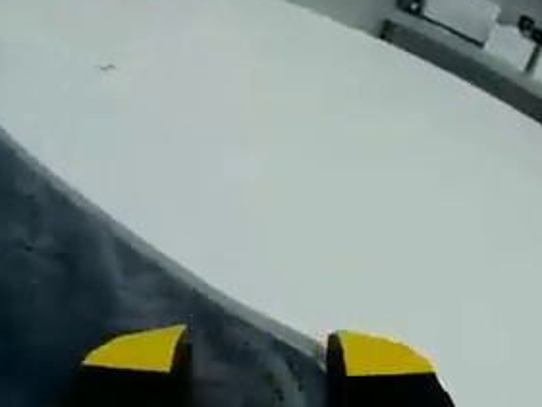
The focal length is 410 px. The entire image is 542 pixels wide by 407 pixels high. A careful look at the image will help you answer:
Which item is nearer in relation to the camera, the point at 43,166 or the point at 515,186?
the point at 43,166

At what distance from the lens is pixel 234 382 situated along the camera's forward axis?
0.149 meters

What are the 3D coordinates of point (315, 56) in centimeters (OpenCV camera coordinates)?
(6.1, -19.5, 52.0)

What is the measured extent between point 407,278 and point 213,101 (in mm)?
211

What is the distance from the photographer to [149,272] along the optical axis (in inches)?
6.98

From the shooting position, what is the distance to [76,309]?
0.490ft

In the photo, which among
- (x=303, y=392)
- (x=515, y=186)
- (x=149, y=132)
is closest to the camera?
(x=303, y=392)

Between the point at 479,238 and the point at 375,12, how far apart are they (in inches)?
89.24

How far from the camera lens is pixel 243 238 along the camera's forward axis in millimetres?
221

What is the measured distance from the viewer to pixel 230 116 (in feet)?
1.053

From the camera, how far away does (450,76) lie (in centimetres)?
71.0

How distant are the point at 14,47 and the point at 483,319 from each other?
1.440 feet

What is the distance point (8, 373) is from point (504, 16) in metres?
2.548

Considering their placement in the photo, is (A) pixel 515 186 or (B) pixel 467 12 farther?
(B) pixel 467 12

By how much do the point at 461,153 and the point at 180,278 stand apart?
1.152ft

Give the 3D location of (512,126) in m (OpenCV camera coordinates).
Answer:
(0.401, -0.113, 0.582)

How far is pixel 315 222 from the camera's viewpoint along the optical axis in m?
0.250

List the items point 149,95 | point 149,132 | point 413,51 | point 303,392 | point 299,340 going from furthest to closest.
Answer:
point 413,51, point 149,95, point 149,132, point 299,340, point 303,392

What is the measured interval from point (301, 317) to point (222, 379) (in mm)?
55

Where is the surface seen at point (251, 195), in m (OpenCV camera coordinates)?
(-0.012, -0.005, 0.251)

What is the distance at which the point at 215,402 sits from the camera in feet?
0.459

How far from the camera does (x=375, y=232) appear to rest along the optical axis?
260mm

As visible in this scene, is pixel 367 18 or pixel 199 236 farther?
pixel 367 18
